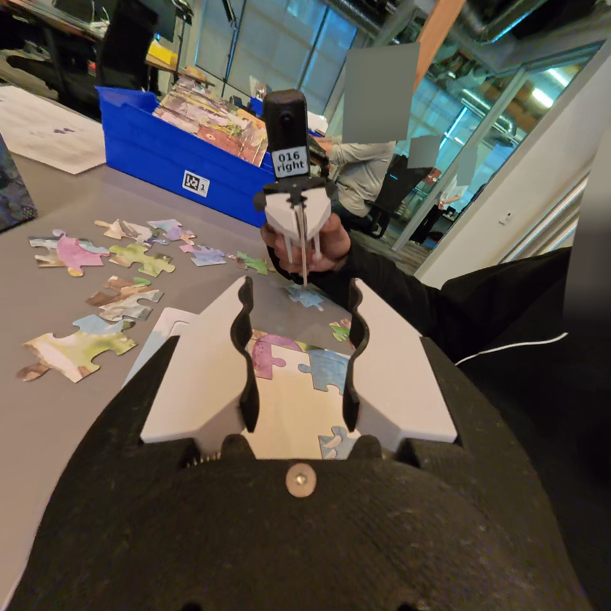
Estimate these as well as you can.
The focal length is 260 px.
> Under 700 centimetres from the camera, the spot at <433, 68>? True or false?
True.
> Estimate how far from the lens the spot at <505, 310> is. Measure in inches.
Maybe 12.8 inches.
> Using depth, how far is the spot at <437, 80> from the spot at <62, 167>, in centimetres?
Roughly 603.7 centimetres.
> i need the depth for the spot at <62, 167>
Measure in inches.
About 13.8 inches.
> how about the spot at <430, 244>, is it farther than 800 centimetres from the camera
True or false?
False.
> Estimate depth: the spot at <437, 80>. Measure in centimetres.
438.6 centimetres.
